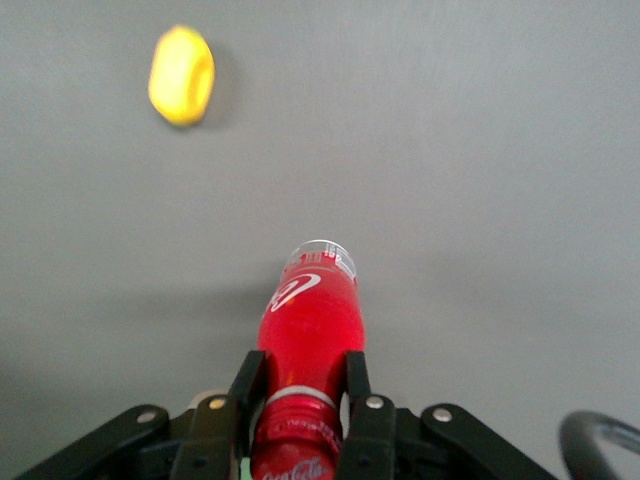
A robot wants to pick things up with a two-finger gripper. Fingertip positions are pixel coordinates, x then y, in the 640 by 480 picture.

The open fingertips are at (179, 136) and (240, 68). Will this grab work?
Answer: No

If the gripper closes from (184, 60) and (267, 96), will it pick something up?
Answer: No

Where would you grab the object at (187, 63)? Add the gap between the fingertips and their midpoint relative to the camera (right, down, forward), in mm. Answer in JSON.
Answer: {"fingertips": [[158, 115], [221, 48]], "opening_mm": 89, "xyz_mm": [-130, -153, 369]}

